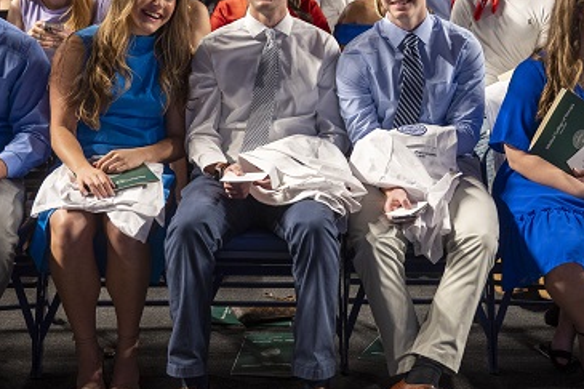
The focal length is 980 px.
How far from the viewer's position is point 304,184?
3.15 m

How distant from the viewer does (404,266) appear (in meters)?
3.21

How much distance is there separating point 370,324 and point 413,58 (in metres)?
1.13

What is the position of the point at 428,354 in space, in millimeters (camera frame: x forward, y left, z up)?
(3031, -420, -491)

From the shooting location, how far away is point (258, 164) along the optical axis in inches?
128

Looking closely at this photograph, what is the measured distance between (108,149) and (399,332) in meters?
1.21

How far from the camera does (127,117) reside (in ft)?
11.4

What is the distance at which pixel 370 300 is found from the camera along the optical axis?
10.4 ft

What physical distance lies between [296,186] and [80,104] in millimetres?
847

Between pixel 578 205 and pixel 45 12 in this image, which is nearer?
pixel 578 205

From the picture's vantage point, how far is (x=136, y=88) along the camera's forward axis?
3.46 metres

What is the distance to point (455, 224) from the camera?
3.22m

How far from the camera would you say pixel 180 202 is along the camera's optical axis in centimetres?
328

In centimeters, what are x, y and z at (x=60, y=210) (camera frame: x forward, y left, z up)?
(317, 74, -5)

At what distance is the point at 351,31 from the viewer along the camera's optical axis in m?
4.38

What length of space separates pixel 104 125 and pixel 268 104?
580mm

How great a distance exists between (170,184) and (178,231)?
0.45 metres

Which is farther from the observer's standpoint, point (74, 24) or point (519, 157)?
point (74, 24)

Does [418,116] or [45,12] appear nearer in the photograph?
[418,116]

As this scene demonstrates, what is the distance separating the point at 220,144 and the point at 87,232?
1.97 feet

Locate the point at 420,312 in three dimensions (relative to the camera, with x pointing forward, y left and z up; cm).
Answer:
(410, -54, -49)
